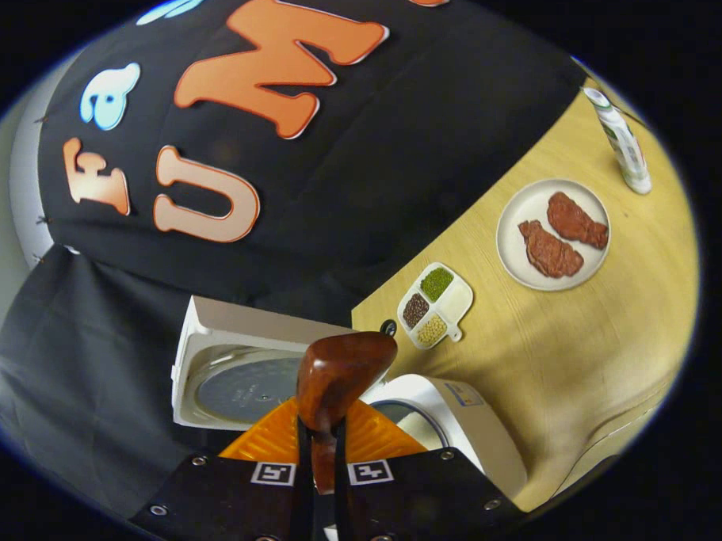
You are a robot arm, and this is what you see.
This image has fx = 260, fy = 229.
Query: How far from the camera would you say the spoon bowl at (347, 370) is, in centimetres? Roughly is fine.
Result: 8 centimetres.
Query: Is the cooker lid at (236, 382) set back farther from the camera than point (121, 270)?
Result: No.
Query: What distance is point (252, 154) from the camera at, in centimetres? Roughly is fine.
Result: 47 centimetres.
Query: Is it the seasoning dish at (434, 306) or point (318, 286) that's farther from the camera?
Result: Point (318, 286).
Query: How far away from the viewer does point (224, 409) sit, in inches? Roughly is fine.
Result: 9 inches.
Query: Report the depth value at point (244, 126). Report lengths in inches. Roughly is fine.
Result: 16 inches.
